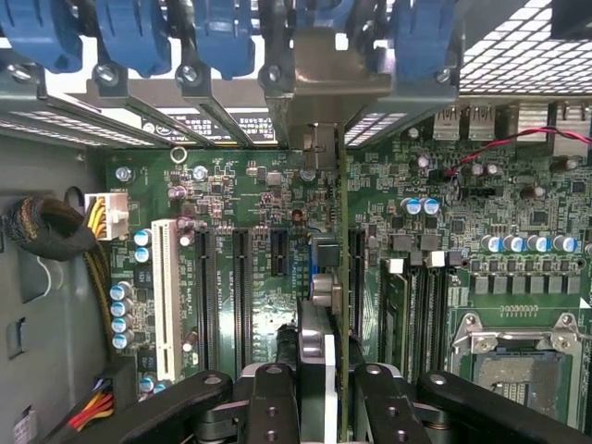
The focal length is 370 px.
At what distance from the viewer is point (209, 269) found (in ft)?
0.655

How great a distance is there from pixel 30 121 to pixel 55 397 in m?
0.128

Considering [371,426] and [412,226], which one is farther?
[412,226]

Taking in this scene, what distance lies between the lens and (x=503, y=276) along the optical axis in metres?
0.202

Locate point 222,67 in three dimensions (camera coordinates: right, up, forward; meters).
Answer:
(-0.016, 0.036, 0.081)

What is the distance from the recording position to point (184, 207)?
0.197 m

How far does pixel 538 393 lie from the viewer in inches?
8.23

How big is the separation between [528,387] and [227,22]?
242mm

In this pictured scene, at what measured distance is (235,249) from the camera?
0.195 metres

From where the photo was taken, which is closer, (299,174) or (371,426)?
(371,426)

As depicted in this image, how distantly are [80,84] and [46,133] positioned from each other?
0.061 meters

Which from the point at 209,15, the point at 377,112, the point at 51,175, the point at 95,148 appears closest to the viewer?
the point at 209,15

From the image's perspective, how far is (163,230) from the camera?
0.187 meters

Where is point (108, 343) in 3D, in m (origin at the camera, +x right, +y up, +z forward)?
(-0.106, -0.067, 0.206)

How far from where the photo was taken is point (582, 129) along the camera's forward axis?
0.168 metres

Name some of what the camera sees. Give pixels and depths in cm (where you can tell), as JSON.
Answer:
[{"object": "CPU socket", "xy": [504, 356], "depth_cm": 20.6}, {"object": "motherboard", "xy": [251, 198], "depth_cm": 19.9}, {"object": "gpu", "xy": [342, 240]}]

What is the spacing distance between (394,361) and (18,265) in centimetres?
17.6

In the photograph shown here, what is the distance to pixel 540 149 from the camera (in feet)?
0.582
